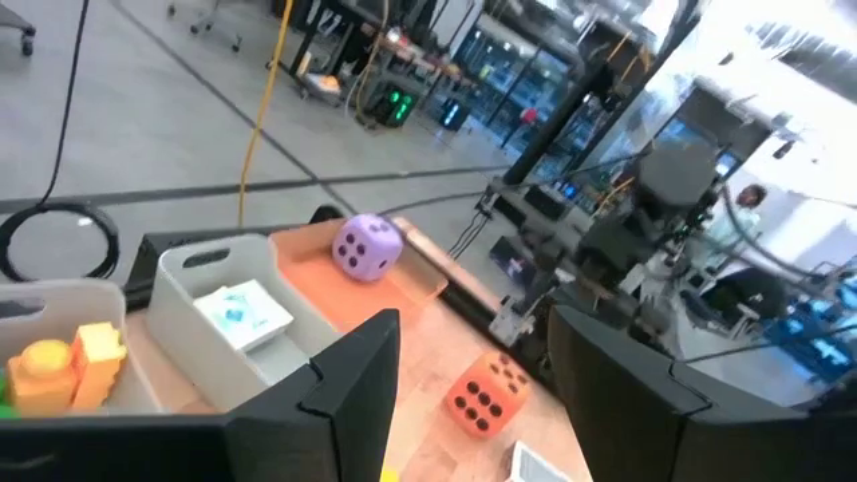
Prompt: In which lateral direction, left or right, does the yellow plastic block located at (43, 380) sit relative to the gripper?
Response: left

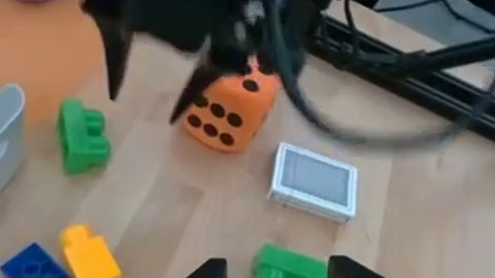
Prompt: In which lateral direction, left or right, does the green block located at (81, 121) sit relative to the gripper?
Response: left

